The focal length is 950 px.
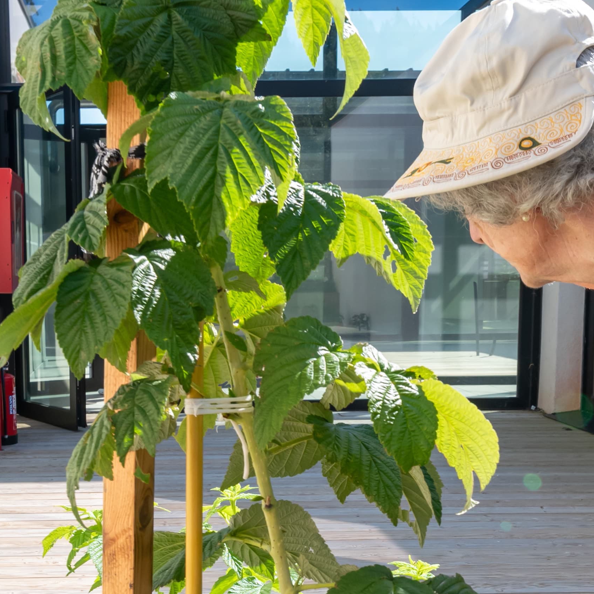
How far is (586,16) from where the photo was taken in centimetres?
105

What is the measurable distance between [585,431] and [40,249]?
19.5 ft

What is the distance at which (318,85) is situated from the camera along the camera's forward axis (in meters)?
7.14

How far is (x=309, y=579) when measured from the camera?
3.39 feet

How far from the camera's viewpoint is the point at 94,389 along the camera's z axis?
7.57 m

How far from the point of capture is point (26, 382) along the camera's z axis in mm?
6955

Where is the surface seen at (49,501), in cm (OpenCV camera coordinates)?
(-115, 96, 458)

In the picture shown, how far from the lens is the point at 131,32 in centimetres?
83

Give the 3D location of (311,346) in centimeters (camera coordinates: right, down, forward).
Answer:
(1, 4, 85)

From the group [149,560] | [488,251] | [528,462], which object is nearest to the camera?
[149,560]

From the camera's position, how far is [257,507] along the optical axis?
1042 mm

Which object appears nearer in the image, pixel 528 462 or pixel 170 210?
pixel 170 210

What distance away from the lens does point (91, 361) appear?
84 cm

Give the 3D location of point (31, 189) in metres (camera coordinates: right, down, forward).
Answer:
(-1.89, -0.77, 7.10)

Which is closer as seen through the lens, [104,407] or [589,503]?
[104,407]

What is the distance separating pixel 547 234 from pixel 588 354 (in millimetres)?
6092

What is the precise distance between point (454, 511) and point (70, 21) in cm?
383

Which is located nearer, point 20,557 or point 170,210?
point 170,210

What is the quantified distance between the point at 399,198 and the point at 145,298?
410 mm

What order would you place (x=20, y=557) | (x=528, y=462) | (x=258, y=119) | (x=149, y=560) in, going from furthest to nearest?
(x=528, y=462)
(x=20, y=557)
(x=149, y=560)
(x=258, y=119)

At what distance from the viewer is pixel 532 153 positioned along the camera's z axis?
98cm

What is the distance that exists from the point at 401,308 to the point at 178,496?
346 centimetres

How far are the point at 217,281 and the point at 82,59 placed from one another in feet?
0.76
